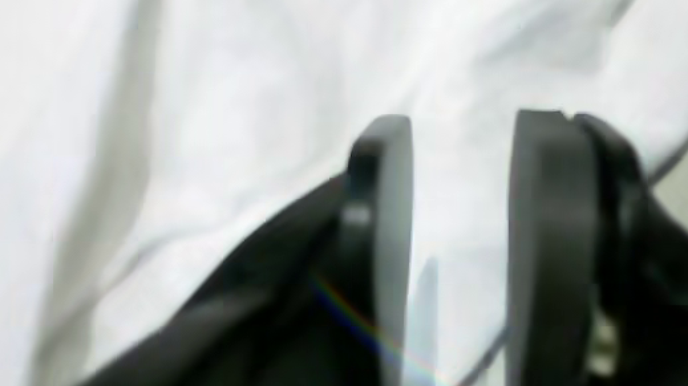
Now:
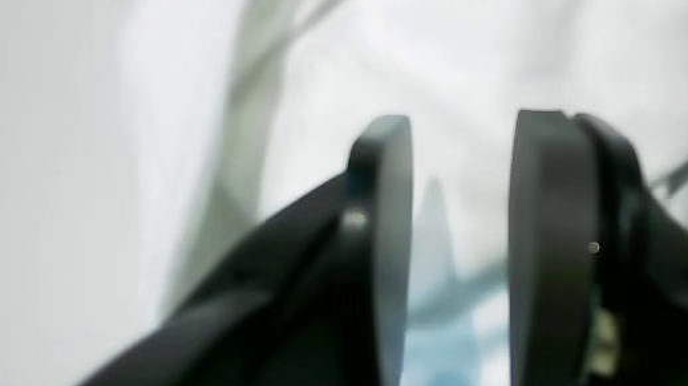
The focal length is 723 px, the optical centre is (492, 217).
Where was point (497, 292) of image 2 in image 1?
out of view
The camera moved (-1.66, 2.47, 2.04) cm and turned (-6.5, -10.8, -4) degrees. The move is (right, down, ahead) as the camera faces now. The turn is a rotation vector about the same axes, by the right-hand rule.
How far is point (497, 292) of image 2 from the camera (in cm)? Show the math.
Same point in image 1: out of view, so can't triangulate
Depth: about 17.2 cm
